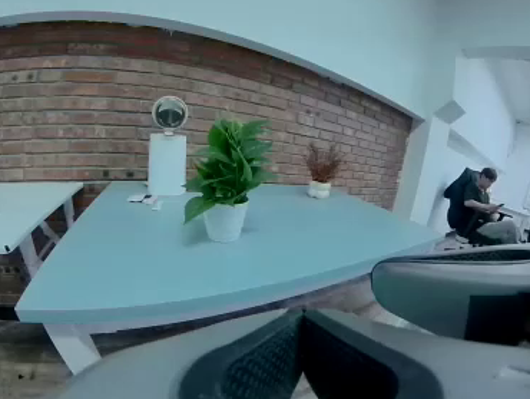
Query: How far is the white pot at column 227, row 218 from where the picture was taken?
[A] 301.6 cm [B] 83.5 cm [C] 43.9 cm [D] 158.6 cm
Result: [C] 43.9 cm
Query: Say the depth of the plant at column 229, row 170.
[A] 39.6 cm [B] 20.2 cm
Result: [A] 39.6 cm
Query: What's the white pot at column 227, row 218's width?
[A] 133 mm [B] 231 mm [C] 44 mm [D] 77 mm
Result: [D] 77 mm
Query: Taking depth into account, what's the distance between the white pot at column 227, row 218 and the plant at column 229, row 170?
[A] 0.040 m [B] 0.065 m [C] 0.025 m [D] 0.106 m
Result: [D] 0.106 m
